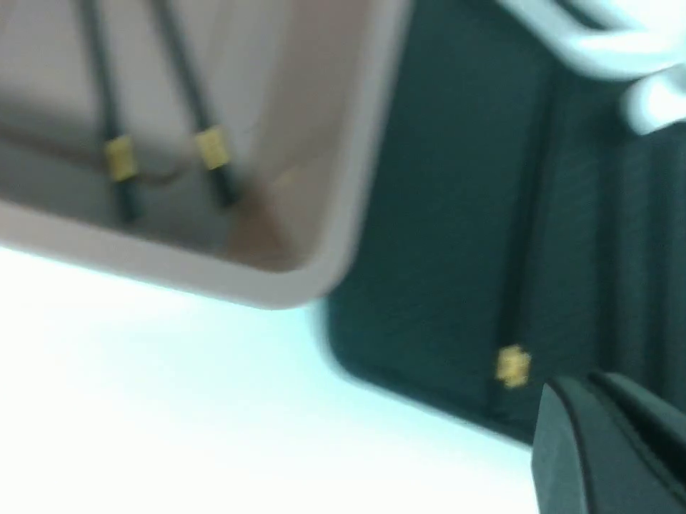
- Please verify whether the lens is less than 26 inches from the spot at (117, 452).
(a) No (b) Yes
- b
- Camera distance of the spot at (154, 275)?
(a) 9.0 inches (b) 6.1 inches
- a
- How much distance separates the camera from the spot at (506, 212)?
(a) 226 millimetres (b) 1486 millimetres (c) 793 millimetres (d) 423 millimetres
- d
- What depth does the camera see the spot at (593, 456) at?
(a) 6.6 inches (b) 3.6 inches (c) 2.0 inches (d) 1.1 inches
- b
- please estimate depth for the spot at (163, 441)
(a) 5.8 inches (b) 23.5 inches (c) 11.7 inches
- c
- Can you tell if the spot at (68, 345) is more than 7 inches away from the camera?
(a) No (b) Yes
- b
